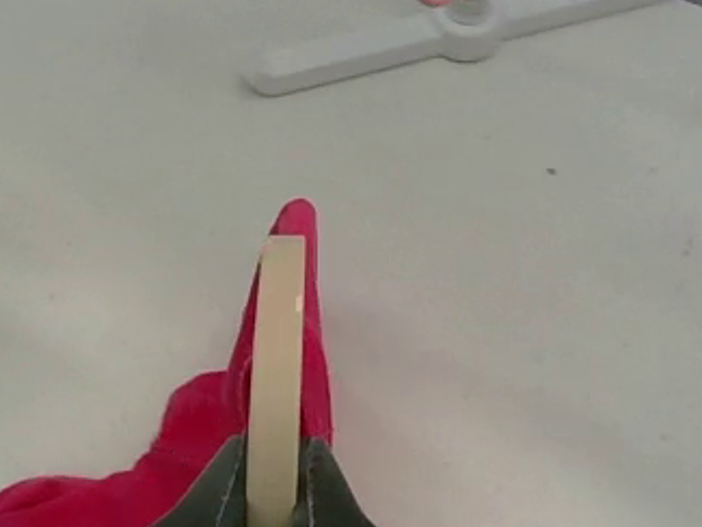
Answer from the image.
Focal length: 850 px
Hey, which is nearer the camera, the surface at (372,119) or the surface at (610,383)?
the surface at (610,383)

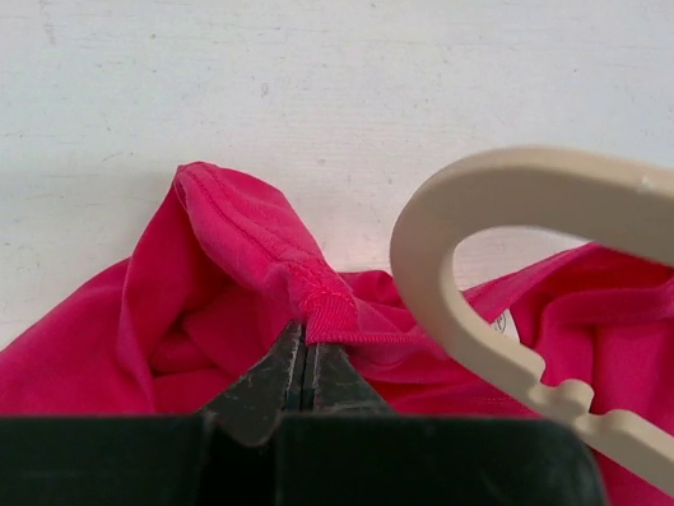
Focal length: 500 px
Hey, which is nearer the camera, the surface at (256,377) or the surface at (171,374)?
the surface at (256,377)

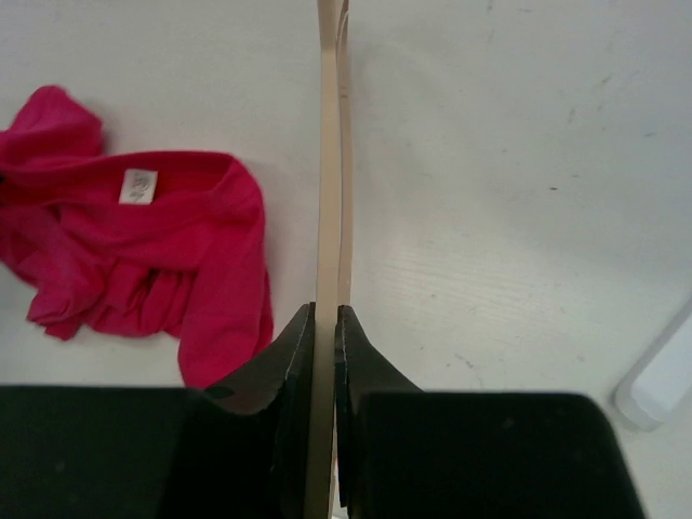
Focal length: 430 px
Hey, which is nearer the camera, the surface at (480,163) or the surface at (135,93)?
the surface at (480,163)

